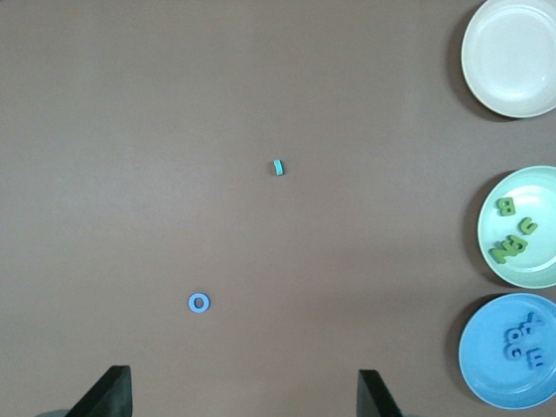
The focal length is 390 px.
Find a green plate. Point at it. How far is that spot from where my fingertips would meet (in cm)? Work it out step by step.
Where the fingertips would meet: at (245, 387), depth ≈ 16.4 cm
Green plate: at (531, 213), depth ≈ 63.7 cm
Forward = object depth − fingertip depth = 63.7 − 16.4 = 47.3 cm
Right of the fingertips ≈ 44.9 cm
Down from the fingertips ≈ -11.0 cm
Total distance = √(forward² + right² + down²) = √(47.3² + 44.9² + (-11.0)²) = 66.1 cm
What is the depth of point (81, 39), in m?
0.61
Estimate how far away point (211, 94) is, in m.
0.62
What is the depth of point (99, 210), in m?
0.63
